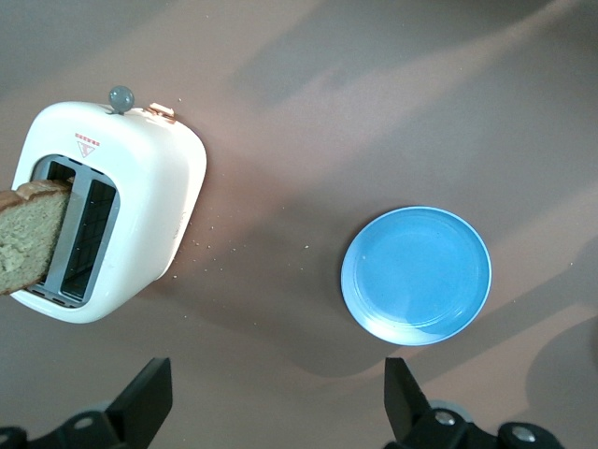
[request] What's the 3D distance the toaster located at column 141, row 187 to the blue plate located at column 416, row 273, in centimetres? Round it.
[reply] Around 37 cm.
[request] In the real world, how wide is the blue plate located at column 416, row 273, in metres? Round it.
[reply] I'd put it at 0.20 m.
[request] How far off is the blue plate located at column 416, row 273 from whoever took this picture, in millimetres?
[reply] Close to 506 mm.
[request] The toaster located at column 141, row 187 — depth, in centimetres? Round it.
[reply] Maybe 34 cm.
